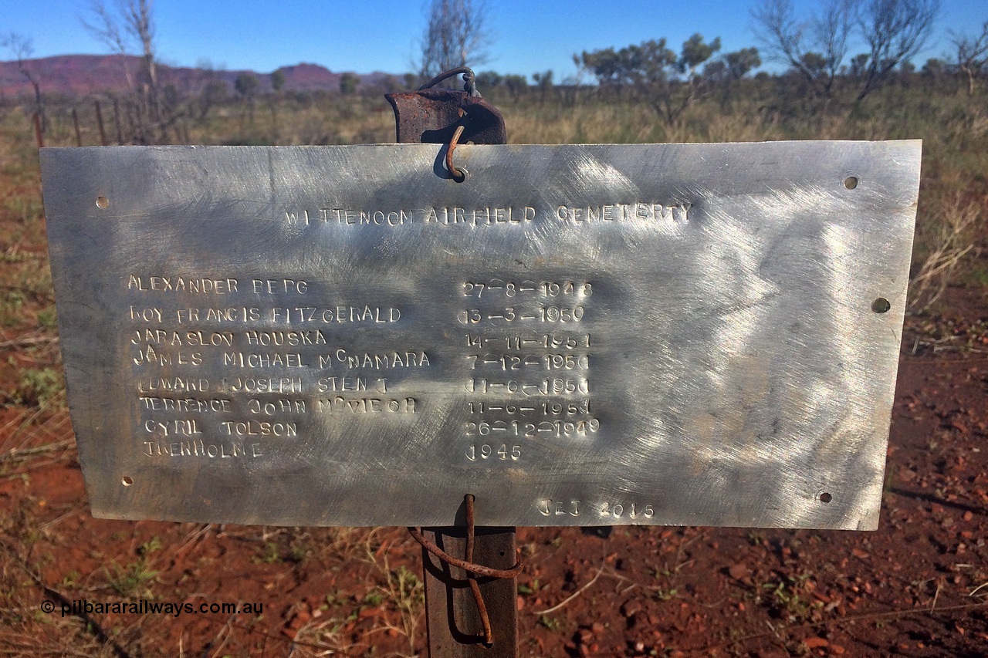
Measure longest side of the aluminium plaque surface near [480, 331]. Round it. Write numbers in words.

Thirty-nine centimetres

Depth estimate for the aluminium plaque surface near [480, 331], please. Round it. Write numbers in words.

Thirty-four centimetres

